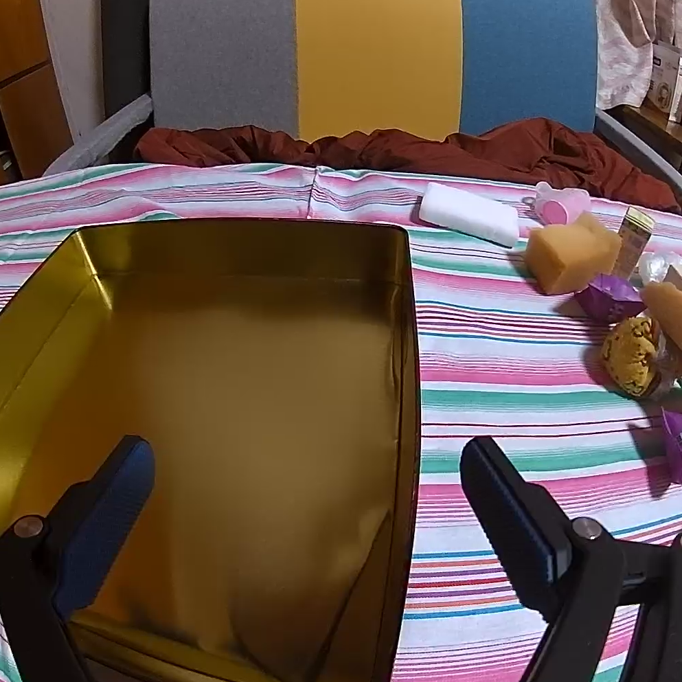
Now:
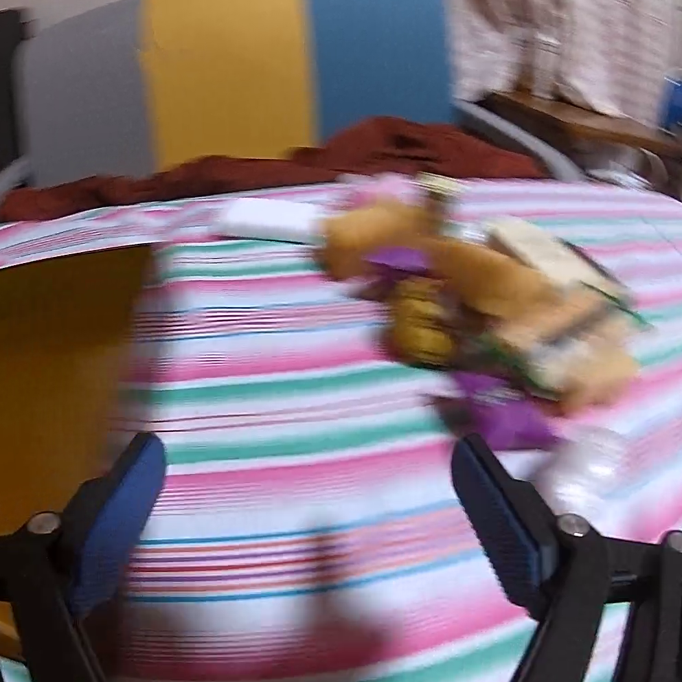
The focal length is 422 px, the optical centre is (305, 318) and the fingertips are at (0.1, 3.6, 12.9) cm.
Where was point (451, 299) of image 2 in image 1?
[661, 338]
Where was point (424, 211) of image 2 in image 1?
[618, 238]
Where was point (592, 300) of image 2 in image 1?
out of view
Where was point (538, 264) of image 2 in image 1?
out of view
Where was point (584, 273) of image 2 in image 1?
out of view
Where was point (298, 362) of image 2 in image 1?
[520, 375]
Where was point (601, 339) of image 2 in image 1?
out of view
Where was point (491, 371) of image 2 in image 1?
[679, 409]
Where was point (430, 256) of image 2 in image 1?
[640, 291]
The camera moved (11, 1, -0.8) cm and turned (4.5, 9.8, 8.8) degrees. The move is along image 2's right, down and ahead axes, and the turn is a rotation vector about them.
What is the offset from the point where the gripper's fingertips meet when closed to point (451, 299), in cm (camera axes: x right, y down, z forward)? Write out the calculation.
Match in image 1: (661, 338)
Lens distortion: too large to triangulate
Estimated depth ≈ 24.2 cm
Right of the camera ≈ 8.7 cm
Down from the camera ≈ -1.2 cm
Offset = (right, down, depth) − fingertips = (8.7, -1.2, 24.2) − (0.1, 3.6, 12.9) = (8.6, -4.8, 11.3) cm
Between the fingers? no
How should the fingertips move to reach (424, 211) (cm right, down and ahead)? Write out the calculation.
Match in image 1: (618, 238)
Lens distortion: too large to triangulate
Estimated depth ≈ 34.1 cm
Right of the camera ≈ 10.1 cm
Down from the camera ≈ -9.1 cm
Offset = (right, down, depth) − fingertips = (10.1, -9.1, 34.1) − (0.1, 3.6, 12.9) = (10.0, -12.7, 21.2) cm
Between the fingers? no
